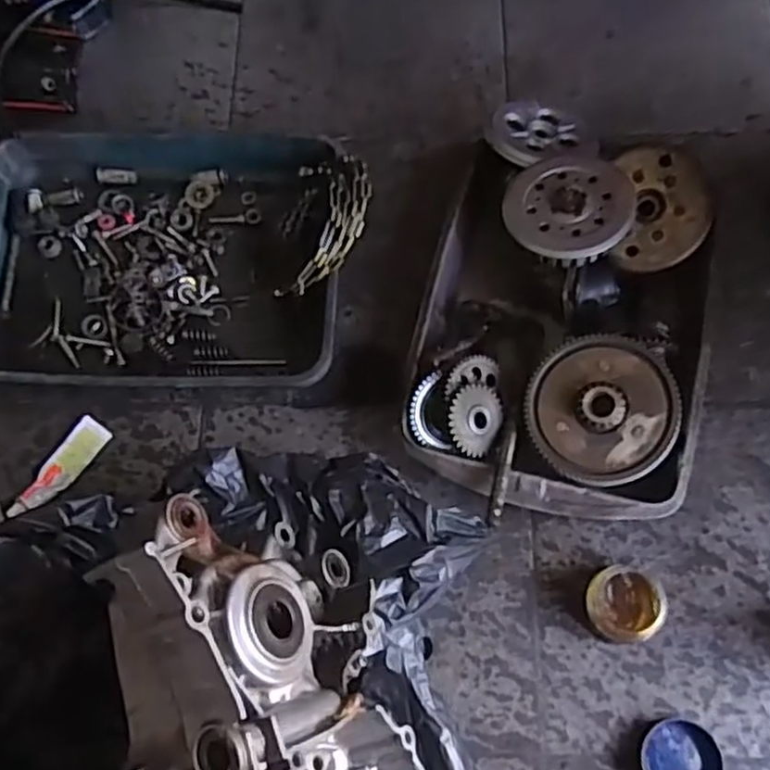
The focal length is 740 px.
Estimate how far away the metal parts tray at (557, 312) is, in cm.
65.6
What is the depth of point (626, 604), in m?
0.58
